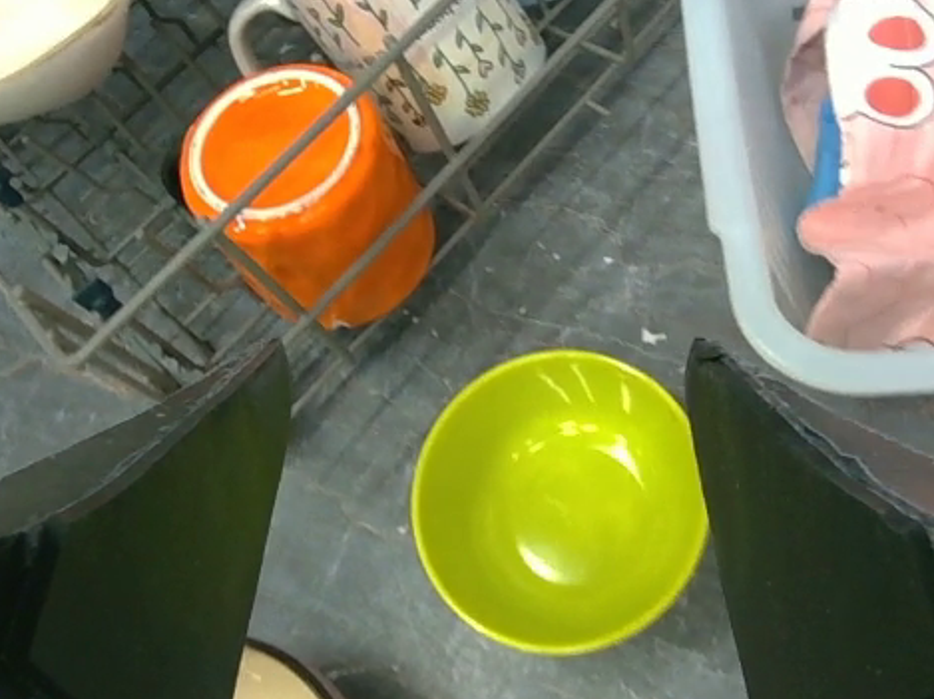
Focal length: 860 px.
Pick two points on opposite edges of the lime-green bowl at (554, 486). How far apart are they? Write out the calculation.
True size ≈ 11.2 cm
Opposite edges: (527, 356), (585, 652)
Size in pixels = √((585 − 527)² + (652 − 356)²) = 302 px
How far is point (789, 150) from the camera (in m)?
0.389
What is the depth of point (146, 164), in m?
0.540
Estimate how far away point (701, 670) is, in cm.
32.6
